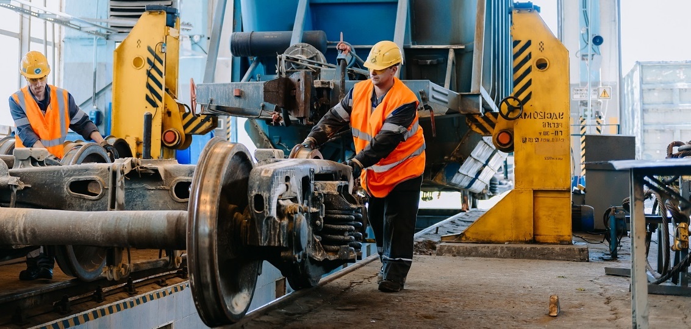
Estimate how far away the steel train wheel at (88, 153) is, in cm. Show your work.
Endpoints: (60, 161), (110, 158)
Real size ≈ 32.0 cm
Size in pixels = sqrt((110 - 60)^2 + (161 - 158)^2) = 50 px
Focal length ≈ 670 px
Distance = focal length * real size / size in pixels = 670 * 32.0 / 50 = 428.8 cm
